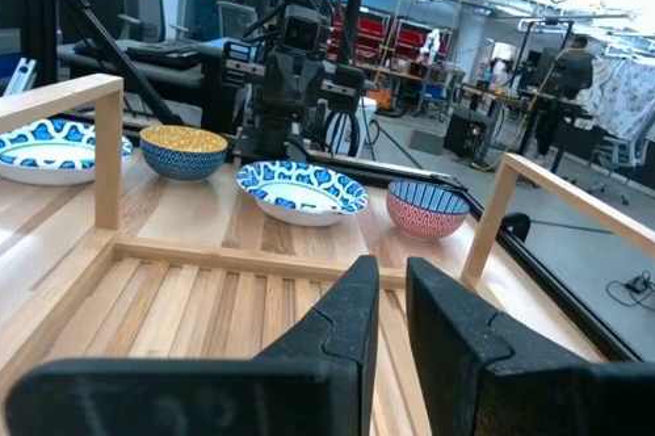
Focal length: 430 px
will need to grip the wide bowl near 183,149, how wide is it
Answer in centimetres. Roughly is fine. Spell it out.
Eleven centimetres
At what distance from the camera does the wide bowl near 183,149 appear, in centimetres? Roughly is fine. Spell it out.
Sixty-one centimetres
